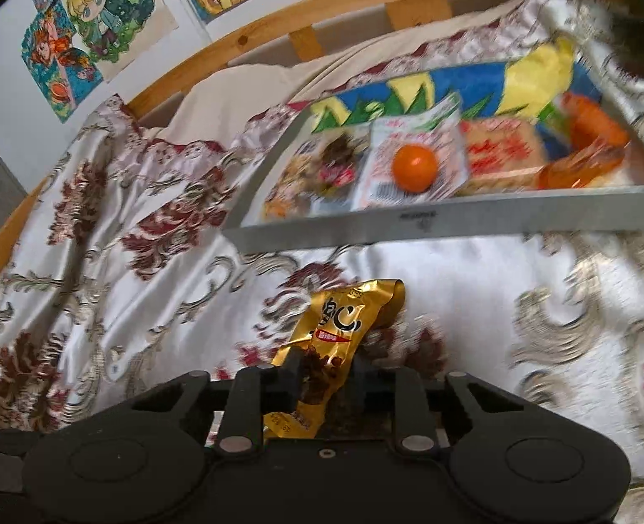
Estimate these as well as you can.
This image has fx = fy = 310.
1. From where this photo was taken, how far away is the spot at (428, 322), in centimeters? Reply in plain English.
The depth of the spot at (428, 322) is 17 cm.
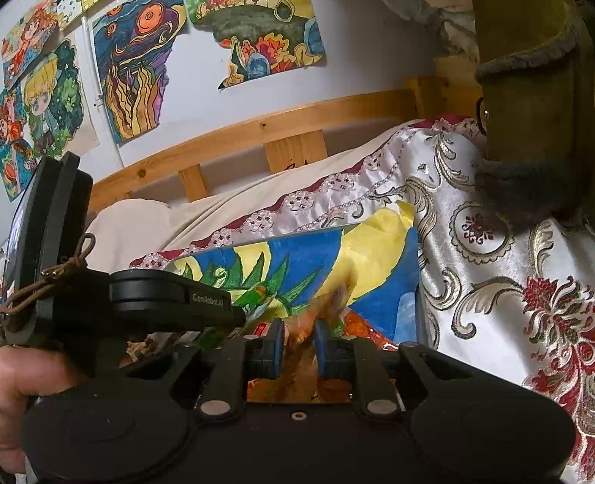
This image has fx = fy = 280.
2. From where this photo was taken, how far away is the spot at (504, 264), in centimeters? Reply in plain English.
The depth of the spot at (504, 264) is 19 cm.
